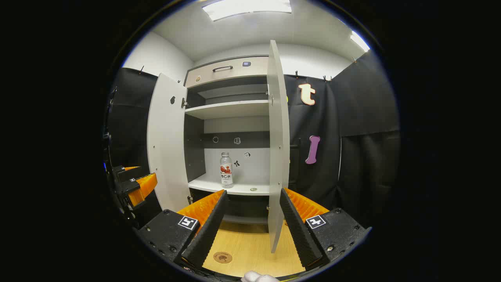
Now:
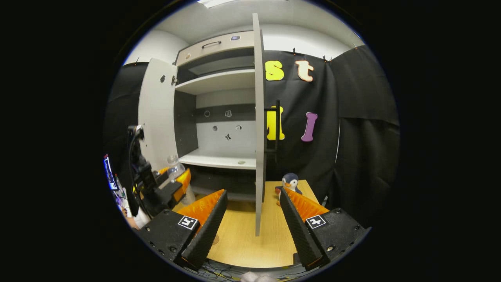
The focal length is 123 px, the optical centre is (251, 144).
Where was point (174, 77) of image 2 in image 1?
[184, 100]
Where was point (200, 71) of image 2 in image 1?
[209, 95]
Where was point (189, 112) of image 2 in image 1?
[198, 137]
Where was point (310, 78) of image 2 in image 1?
[313, 101]
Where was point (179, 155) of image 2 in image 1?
[188, 180]
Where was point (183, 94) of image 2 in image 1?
[192, 119]
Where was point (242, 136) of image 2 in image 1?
[251, 164]
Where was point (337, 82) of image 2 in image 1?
[337, 102]
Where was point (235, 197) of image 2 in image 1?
[246, 221]
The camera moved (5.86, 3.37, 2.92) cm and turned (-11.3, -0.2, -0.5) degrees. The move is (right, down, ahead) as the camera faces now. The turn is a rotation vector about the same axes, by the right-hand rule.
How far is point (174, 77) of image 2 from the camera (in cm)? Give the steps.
Match in image 1: (184, 100)
Lens distortion: too large to triangulate
Depth by eye ≈ 50.3 cm
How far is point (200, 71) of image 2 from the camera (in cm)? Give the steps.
Match in image 1: (209, 95)
Lens distortion: too large to triangulate
Depth by eye ≈ 66.2 cm
